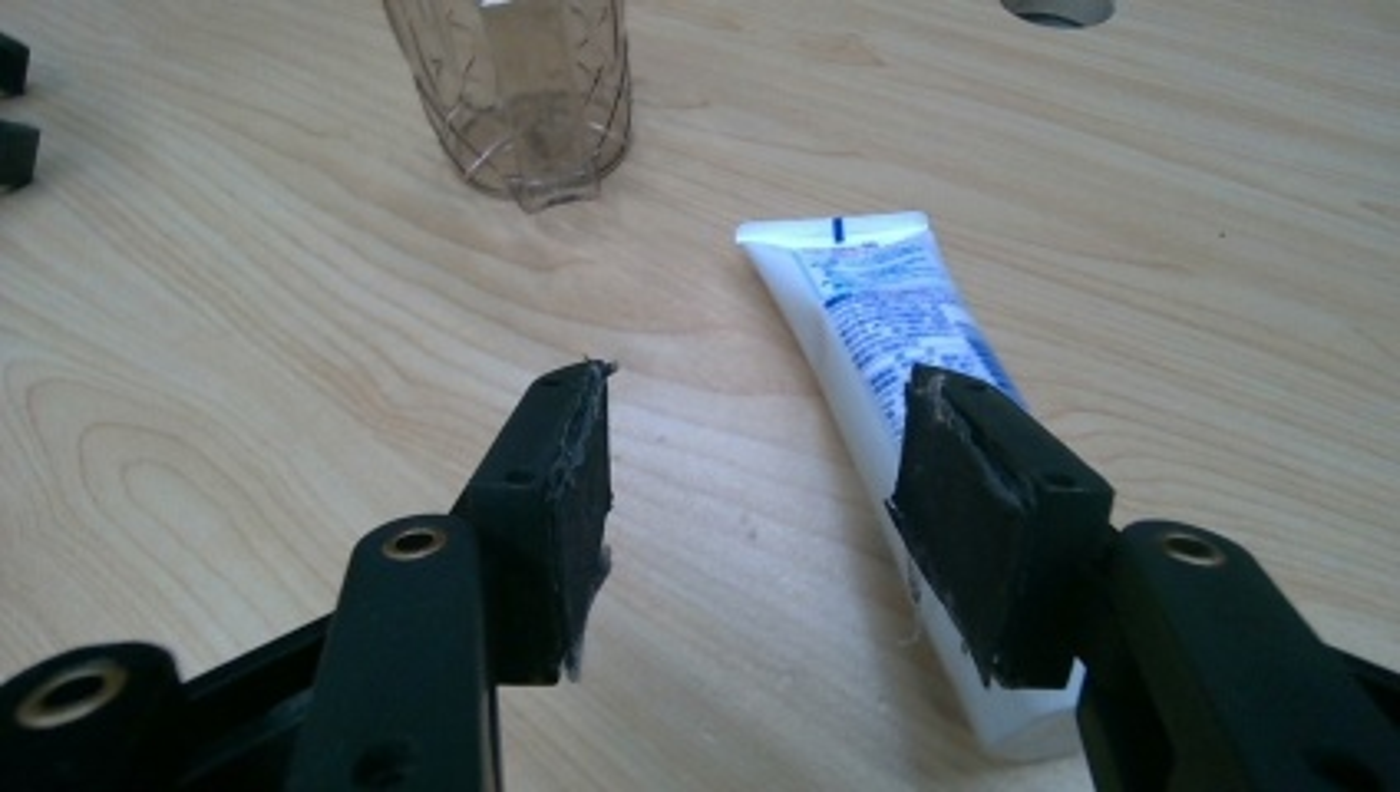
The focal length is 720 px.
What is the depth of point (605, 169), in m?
0.256
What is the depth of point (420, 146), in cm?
27.4
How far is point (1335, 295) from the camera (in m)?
0.214
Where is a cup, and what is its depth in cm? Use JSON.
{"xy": [516, 61], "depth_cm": 20.6}
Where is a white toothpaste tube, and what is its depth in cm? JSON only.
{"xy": [863, 288], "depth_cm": 18.3}
